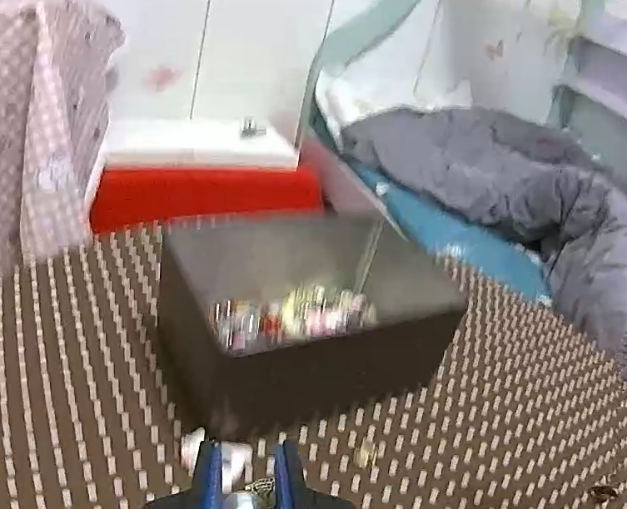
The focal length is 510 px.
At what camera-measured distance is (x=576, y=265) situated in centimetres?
98.7

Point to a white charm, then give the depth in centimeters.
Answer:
(236, 463), 21.8 centimeters

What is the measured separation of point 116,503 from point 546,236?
4.026 ft

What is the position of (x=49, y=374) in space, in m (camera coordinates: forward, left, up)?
(0.239, 0.138, -0.060)

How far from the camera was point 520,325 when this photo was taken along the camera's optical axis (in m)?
0.388

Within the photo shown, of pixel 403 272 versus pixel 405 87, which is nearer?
pixel 403 272

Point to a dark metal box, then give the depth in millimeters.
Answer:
[312,348], 216 millimeters

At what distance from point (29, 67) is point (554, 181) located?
111.7cm

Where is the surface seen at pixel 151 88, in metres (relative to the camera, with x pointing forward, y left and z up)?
(1.531, 0.495, 0.544)

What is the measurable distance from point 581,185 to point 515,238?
0.240 meters

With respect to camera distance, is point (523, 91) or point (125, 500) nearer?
point (125, 500)

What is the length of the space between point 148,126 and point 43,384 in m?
1.404

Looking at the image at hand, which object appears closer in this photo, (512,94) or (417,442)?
(417,442)

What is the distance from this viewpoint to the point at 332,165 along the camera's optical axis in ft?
5.110

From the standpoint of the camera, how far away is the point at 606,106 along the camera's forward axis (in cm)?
178.2

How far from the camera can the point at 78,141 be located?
113.4cm

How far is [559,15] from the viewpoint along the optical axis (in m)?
1.844

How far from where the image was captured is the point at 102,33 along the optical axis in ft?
3.873

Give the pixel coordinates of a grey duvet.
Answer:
(537, 190)

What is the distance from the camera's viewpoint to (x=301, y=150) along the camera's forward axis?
177.4 centimetres
